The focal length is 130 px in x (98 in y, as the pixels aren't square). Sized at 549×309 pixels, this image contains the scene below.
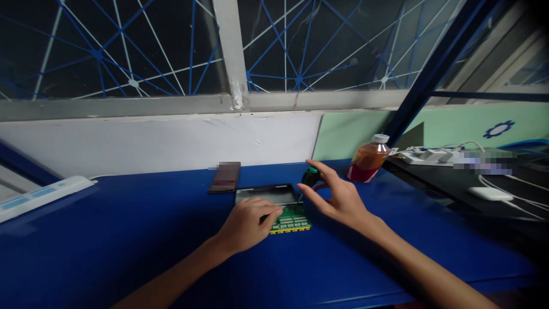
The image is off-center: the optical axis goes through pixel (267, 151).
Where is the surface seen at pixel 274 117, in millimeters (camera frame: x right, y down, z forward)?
(22, -133, 394)

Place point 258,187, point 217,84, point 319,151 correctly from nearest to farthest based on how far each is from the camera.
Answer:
1. point 258,187
2. point 217,84
3. point 319,151

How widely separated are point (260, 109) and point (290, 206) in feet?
1.336

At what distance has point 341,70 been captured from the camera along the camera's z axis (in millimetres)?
426

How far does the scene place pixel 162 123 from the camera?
15.01 inches

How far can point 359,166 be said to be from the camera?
1.185 ft

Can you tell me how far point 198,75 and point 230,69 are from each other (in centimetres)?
9.5

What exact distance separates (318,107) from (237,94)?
28.9cm

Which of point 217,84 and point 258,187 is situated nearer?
point 258,187

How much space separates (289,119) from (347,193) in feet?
0.991

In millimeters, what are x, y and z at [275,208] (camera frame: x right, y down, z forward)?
(15, 144, 253)

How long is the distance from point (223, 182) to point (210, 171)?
0.188 feet

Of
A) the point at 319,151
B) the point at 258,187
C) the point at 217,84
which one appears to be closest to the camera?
the point at 258,187

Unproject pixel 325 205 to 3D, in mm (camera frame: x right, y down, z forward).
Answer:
(89, 109, 203)

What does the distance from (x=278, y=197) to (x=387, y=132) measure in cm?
44.9

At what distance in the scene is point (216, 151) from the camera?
0.445 m

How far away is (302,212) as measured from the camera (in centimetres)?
28.7

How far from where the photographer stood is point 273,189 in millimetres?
374

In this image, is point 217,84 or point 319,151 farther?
point 319,151

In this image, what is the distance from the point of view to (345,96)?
47.2cm

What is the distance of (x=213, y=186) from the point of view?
36.8cm

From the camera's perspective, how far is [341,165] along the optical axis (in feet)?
1.628
